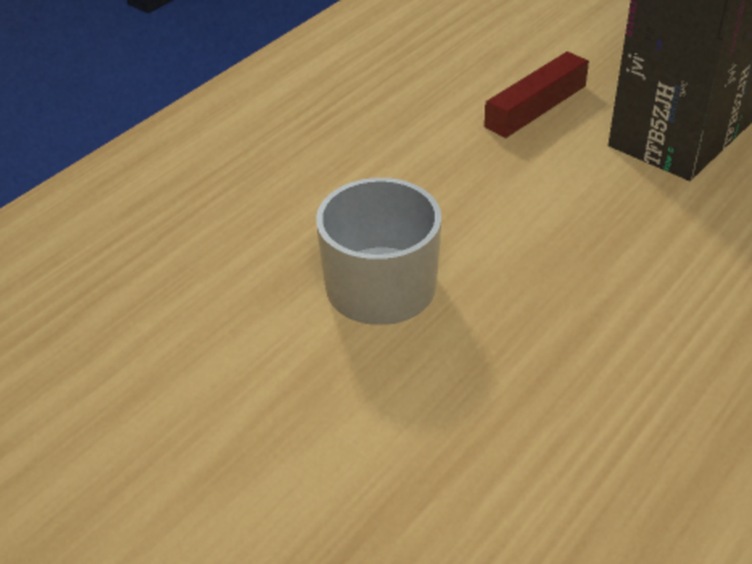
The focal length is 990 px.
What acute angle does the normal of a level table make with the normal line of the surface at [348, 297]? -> 87 degrees
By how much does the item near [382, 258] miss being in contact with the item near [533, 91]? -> 0.118 m
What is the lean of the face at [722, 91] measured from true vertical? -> 0 degrees
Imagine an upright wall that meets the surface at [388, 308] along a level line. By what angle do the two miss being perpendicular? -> 87 degrees
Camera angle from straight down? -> 46 degrees
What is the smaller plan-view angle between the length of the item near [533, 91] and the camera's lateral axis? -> 44 degrees
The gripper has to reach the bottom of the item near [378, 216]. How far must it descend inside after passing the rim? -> 0.044 m
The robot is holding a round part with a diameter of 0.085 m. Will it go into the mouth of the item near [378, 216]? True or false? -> false
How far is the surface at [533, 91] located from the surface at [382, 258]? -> 0.204 m
